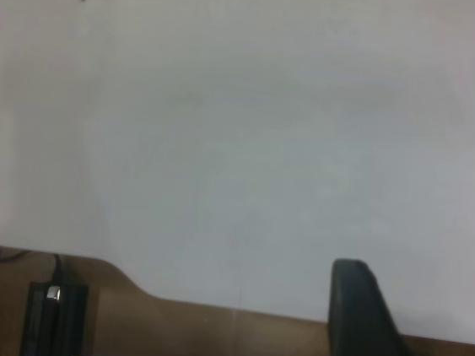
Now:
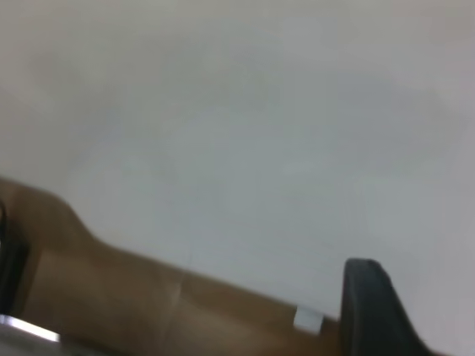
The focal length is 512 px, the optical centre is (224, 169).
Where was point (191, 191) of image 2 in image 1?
[228, 231]
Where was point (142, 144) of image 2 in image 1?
[173, 193]
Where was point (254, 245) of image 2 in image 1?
[299, 274]
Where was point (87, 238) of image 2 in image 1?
[138, 292]
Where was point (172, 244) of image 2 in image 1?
[219, 285]
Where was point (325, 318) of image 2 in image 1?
hidden
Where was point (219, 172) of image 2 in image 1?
[252, 207]
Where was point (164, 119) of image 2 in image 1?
[190, 164]
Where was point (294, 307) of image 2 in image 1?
hidden
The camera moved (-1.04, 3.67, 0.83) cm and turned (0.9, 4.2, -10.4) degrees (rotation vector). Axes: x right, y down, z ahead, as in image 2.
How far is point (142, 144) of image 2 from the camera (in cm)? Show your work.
Same point in image 1: (173, 193)
Lens distortion: small
Without the rotation = (173, 193) rotated by (-0.9, -4.2, 10.4) degrees = (131, 188)
Parallax in y = 188 - 144 = 44 px
Pixels from centre = 188 - 169 = 19 px
Depth = (focal length · move down - pixels from centre · move ahead) / parallax = (512 · 3.67 - 19 · 0.83) / 44 = (1879.04 - 15.77) / 44 = 1863.27 / 44 = 42.3 cm
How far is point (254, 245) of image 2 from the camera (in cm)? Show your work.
Same point in image 1: (299, 274)
Lens distortion: small
Without the rotation = (299, 274) rotated by (-0.9, -4.2, 10.4) degrees = (241, 290)
Parallax in y = 290 - 245 = 45 px
Pixels from centre = 290 - 169 = 121 px
Depth = (focal length · move down - pixels from centre · move ahead) / parallax = (512 · 3.67 - 121 · 0.83) / 45 = (1879.04 - 100.43) / 45 = 1778.61 / 45 = 39.5 cm
